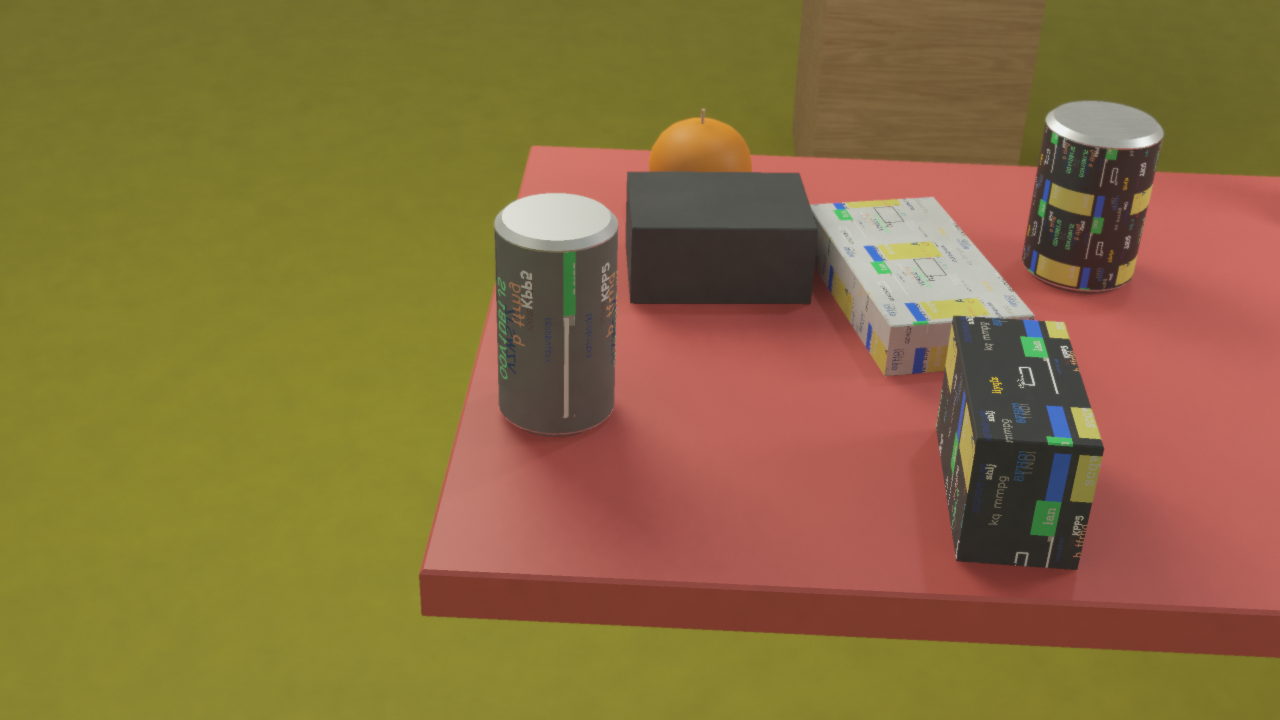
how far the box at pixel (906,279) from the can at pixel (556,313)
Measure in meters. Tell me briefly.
0.255 meters
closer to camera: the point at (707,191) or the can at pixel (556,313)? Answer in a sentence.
I'd say the can at pixel (556,313).
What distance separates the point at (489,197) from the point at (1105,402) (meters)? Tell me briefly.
Estimated: 2.022 meters.
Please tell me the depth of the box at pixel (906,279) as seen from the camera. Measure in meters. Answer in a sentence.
That's 0.950 meters.
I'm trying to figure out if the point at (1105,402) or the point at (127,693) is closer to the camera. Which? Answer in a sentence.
That would be the point at (1105,402).
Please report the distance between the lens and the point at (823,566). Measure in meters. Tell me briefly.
About 0.759 meters from the camera.
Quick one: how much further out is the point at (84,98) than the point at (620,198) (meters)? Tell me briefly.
2.055 meters.
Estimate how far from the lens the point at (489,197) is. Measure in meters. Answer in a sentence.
That's 2.817 meters.
